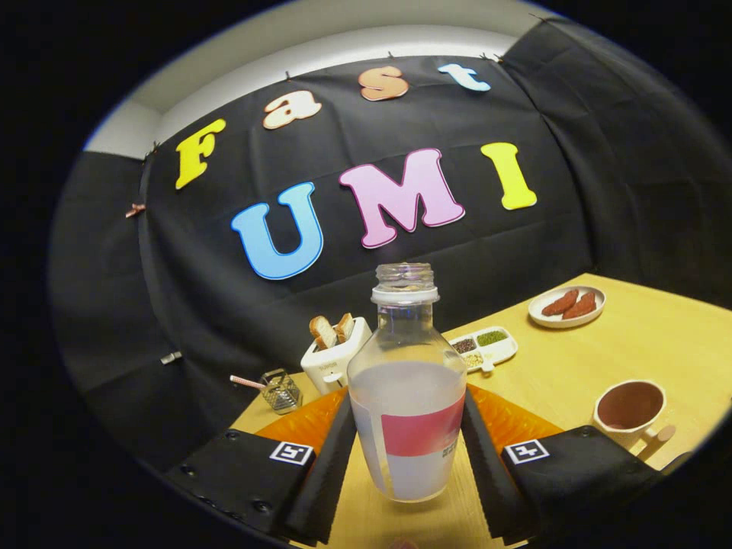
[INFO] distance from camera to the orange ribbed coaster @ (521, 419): 7.9cm
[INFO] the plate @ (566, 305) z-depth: 47.5cm
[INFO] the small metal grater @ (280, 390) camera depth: 50.7cm
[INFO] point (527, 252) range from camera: 76.0cm
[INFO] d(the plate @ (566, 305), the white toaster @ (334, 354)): 56.5cm
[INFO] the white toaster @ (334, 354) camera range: 40.4cm
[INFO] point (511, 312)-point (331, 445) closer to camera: point (331, 445)
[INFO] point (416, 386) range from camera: 9.6cm
